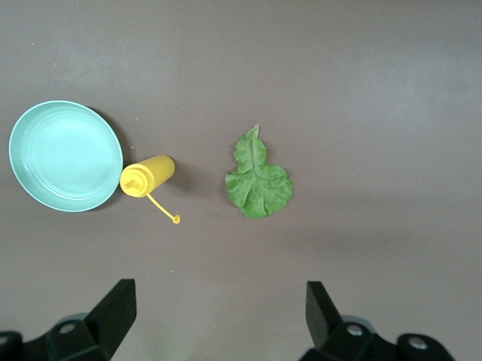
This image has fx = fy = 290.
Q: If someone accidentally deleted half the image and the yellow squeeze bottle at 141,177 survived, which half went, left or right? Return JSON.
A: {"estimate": "right"}
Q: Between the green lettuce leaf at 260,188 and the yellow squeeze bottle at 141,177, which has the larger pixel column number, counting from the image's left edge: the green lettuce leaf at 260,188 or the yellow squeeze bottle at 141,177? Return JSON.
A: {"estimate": "the green lettuce leaf"}
